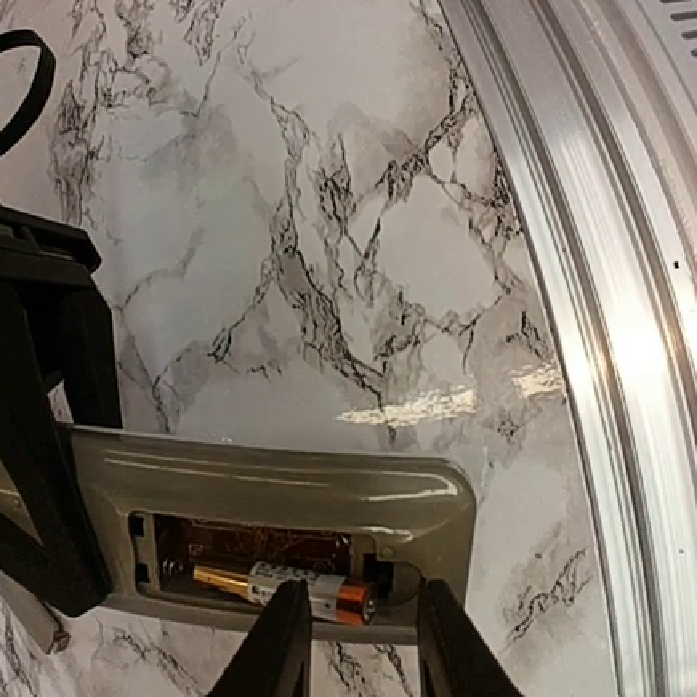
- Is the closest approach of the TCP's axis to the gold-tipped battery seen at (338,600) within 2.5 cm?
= Yes.
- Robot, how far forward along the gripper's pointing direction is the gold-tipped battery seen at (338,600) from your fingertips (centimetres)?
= 0.8
